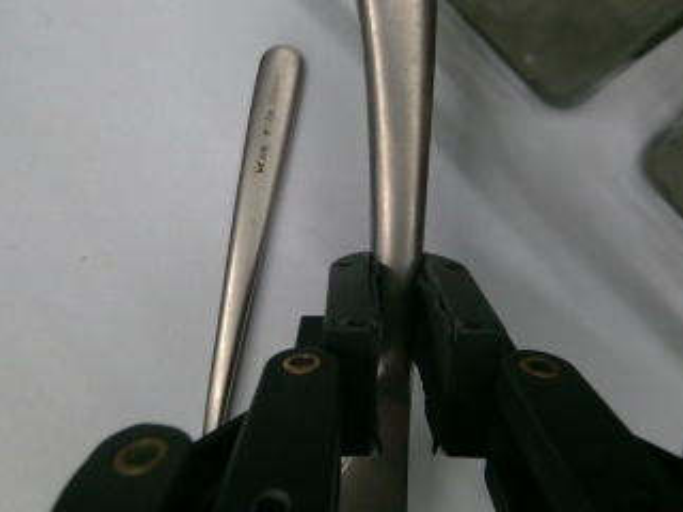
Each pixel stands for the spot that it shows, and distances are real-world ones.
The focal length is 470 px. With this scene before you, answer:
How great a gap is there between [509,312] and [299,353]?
8.0cm

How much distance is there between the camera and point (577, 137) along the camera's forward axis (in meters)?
0.131

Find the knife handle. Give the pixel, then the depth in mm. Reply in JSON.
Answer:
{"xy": [398, 137], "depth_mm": 84}

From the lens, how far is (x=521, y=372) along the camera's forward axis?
0.066 metres

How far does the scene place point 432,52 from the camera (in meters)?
0.080

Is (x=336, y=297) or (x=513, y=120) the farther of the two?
(x=513, y=120)

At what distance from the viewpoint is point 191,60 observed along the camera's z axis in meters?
0.137

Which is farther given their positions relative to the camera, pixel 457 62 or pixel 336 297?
pixel 457 62

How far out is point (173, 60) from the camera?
137 millimetres

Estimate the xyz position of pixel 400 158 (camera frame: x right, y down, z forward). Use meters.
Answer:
(0.011, -0.018, 0.085)

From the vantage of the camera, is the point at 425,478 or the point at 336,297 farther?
the point at 425,478

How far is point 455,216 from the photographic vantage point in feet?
0.433

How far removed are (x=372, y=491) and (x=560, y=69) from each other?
4.54 inches

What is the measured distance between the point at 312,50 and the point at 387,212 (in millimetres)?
72

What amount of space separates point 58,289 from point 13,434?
1.76 inches

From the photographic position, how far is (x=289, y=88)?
133 millimetres

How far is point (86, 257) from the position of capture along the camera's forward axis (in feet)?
0.450

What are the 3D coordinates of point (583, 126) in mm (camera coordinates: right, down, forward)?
(69, -37, 131)
